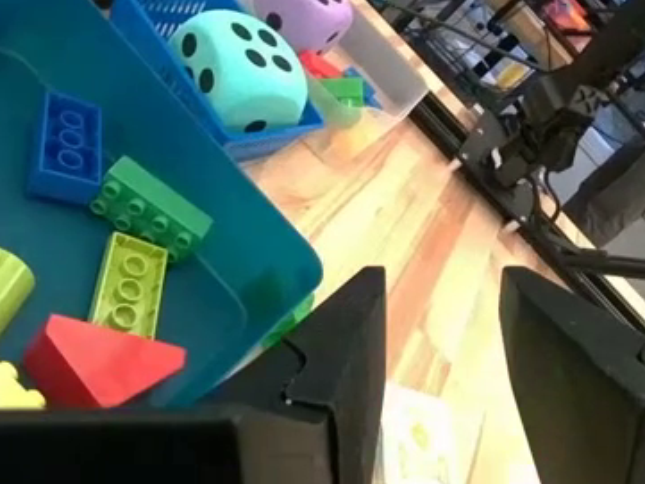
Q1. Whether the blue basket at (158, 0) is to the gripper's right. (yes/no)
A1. No.

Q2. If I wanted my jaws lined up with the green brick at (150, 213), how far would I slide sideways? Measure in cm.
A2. Approximately 15.3cm left.

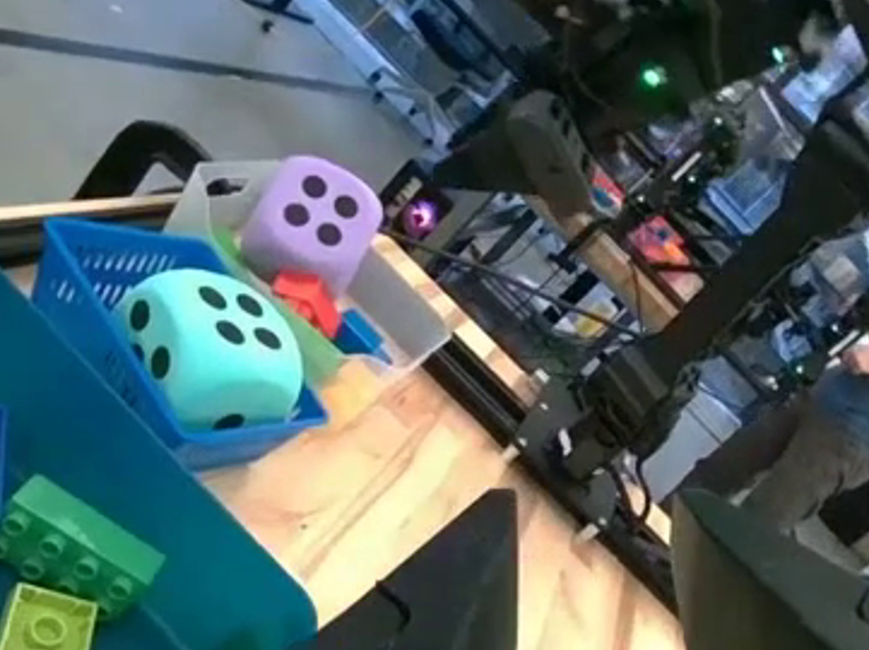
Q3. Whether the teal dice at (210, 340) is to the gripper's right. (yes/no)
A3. No.

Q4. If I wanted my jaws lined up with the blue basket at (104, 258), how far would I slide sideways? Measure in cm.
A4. Approximately 25.7cm left.

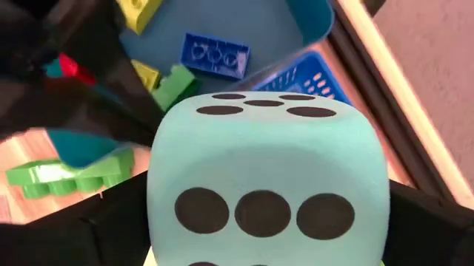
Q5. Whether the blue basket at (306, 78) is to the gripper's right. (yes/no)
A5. Yes.

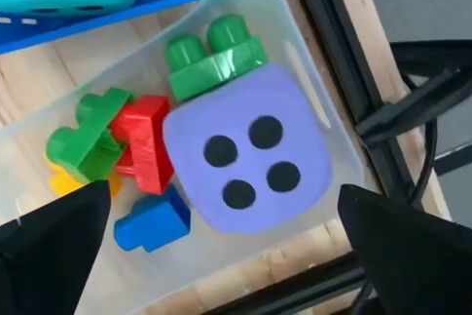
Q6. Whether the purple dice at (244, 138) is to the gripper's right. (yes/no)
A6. Yes.

